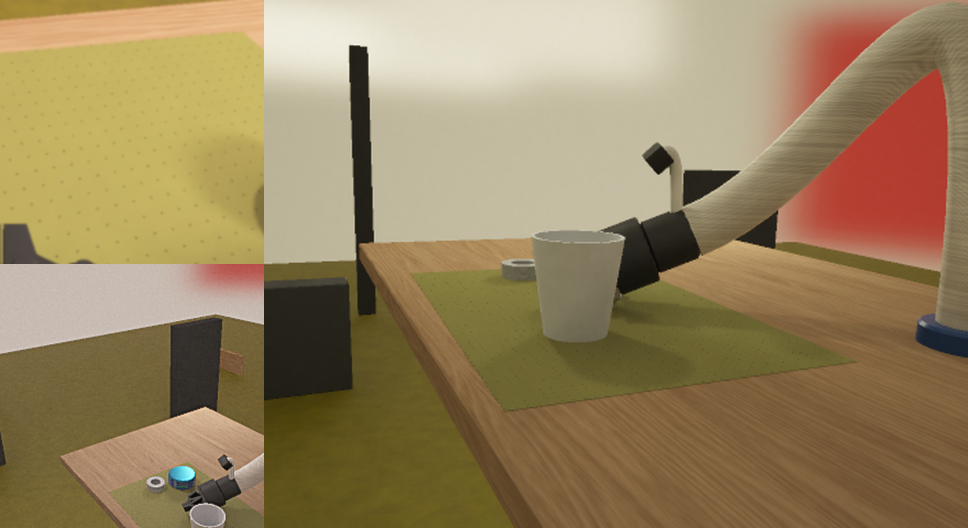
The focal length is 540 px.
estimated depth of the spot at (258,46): 34.4 centimeters
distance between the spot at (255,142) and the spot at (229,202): 4.7 centimeters
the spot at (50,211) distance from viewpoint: 20.2 centimeters
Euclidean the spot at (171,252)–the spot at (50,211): 4.7 centimeters
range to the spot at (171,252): 20.4 centimeters
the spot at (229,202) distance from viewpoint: 23.4 centimeters
